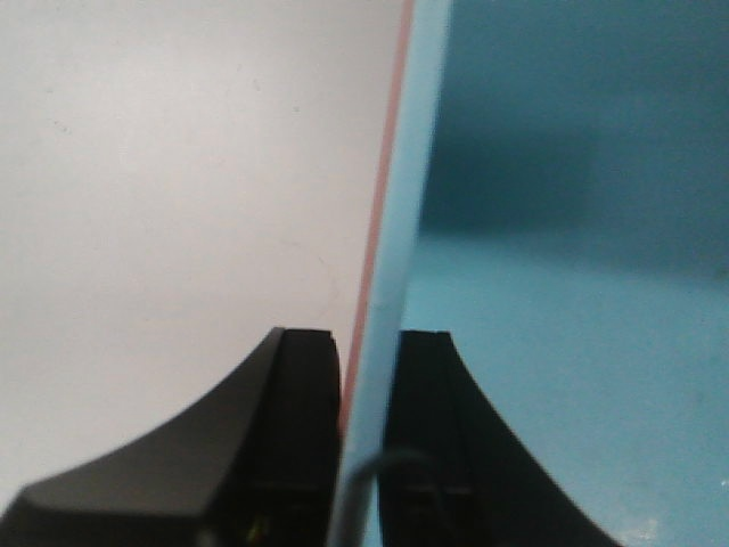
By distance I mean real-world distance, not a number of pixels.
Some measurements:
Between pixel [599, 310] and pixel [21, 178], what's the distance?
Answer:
about 266 millimeters
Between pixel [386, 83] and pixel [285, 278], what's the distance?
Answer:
about 105 millimeters
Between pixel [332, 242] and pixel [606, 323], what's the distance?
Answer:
about 130 millimeters
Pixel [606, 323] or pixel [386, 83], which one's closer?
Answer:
pixel [606, 323]
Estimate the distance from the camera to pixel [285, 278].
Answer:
about 277 millimeters
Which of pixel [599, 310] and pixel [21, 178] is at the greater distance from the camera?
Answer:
pixel [21, 178]
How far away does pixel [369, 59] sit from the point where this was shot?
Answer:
about 265 millimeters
